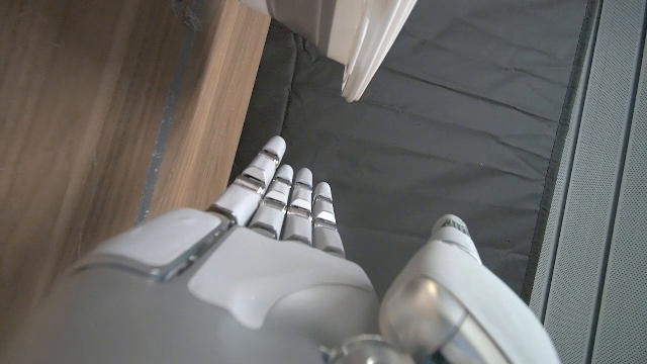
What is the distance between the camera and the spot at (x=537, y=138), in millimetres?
626 millimetres
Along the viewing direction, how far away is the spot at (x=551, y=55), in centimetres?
62.4 centimetres
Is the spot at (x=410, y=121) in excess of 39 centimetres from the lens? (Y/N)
Y
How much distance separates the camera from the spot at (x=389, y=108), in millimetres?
566 millimetres
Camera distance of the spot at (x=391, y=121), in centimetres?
56.8 centimetres
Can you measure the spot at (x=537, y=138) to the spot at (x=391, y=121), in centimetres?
42.7 centimetres
